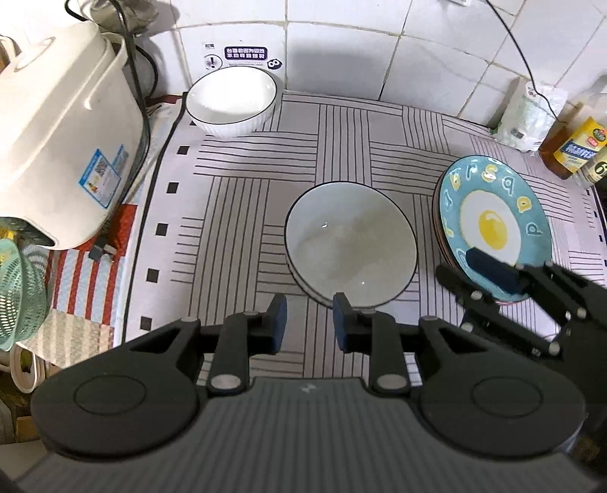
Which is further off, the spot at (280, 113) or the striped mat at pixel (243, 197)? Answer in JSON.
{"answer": "spot at (280, 113)"}
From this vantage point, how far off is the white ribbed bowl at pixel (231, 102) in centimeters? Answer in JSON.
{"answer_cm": 36.6}
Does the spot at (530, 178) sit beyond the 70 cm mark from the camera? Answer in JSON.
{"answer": false}
